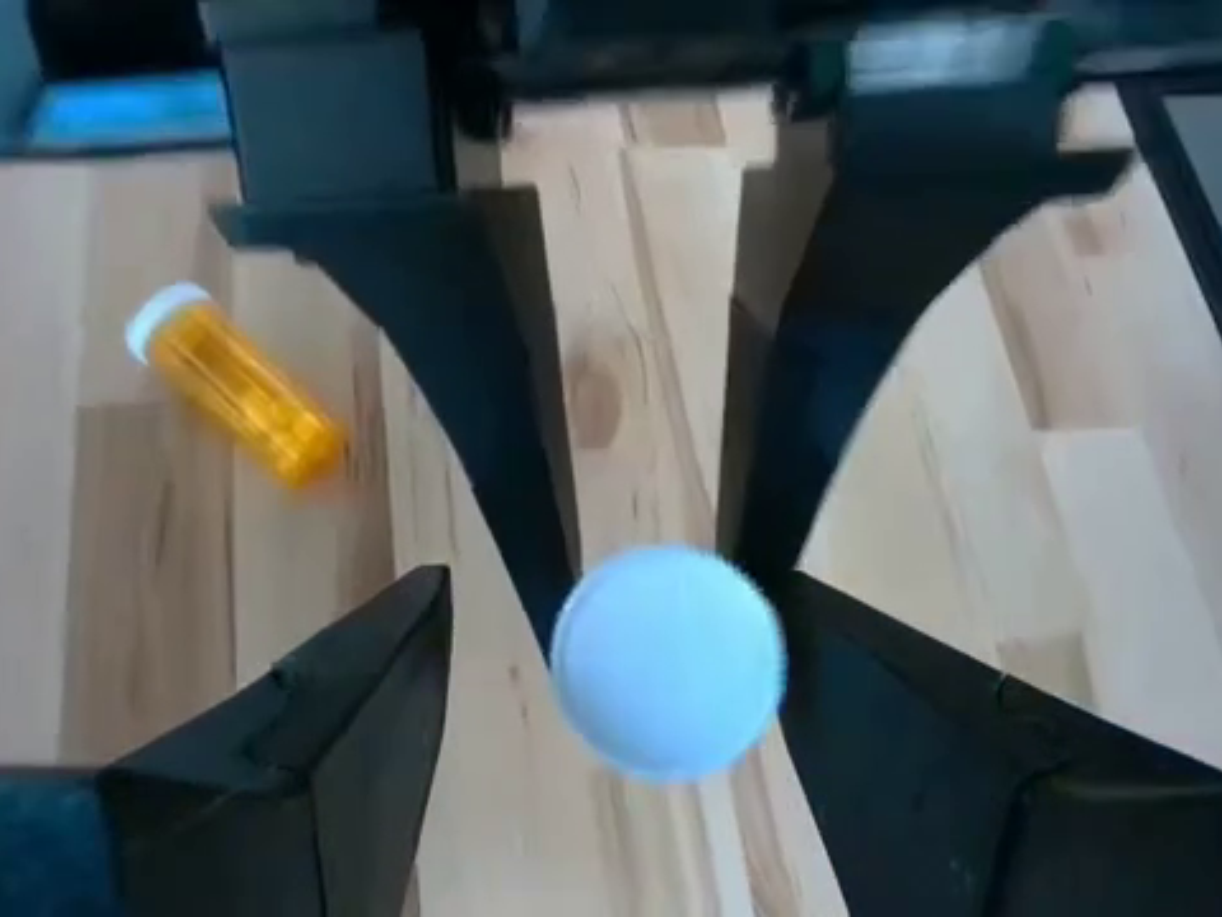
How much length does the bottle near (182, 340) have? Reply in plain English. Lengthwise, the bottle near (182, 340) comes in at around 6.5 cm.
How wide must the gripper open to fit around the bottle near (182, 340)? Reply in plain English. Width-wise, the bottle near (182, 340) comes in at 2.3 cm.
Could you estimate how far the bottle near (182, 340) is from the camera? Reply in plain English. Measured from the camera, the bottle near (182, 340) is 22.6 cm away.
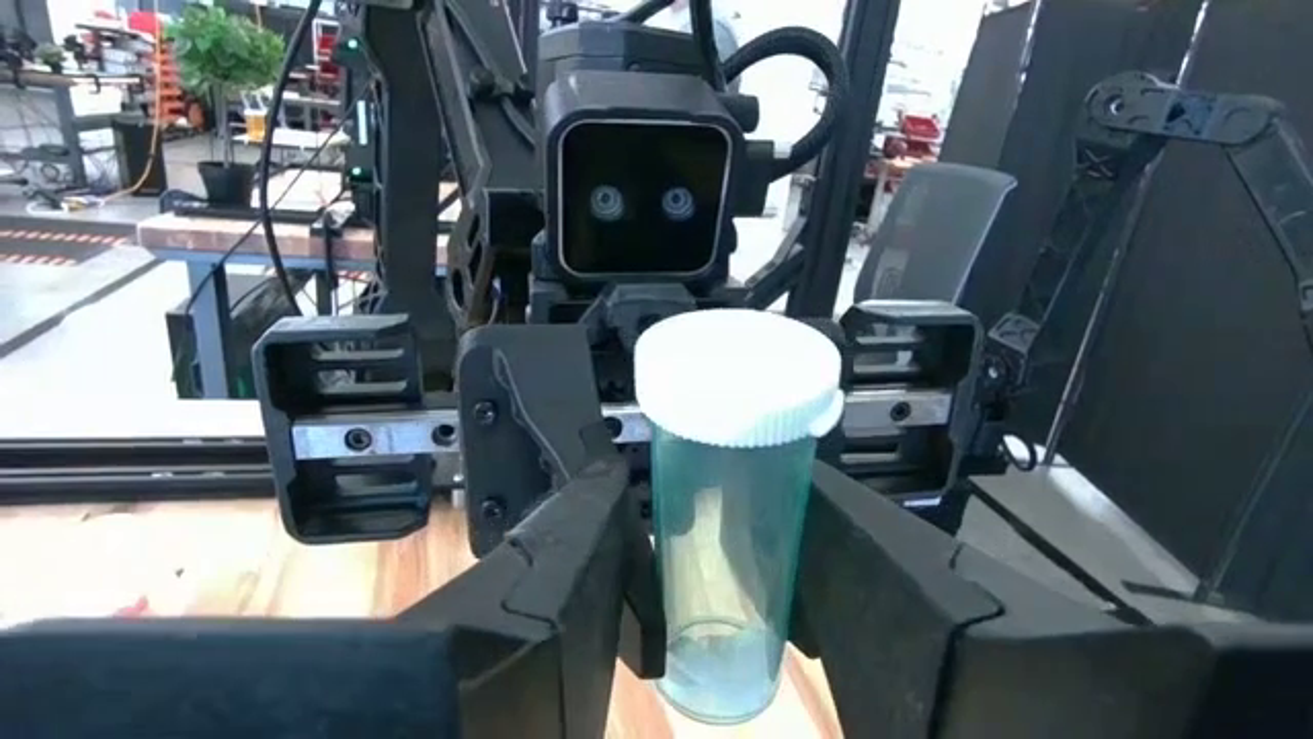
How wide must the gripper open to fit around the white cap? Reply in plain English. Width-wise, the white cap comes in at 2.8 cm.
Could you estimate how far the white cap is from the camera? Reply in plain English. Measured from the camera, the white cap is 9.2 cm away.
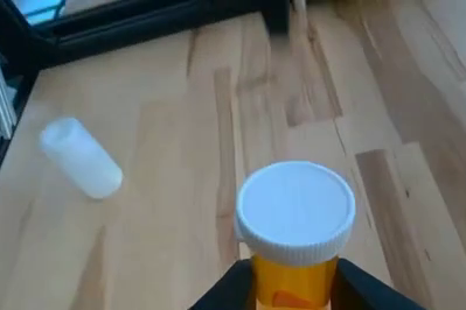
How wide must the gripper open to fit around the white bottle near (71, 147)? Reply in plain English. Width-wise, the white bottle near (71, 147) comes in at 3.1 cm.
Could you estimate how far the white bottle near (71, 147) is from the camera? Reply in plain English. Measured from the camera, the white bottle near (71, 147) is 25.8 cm away.
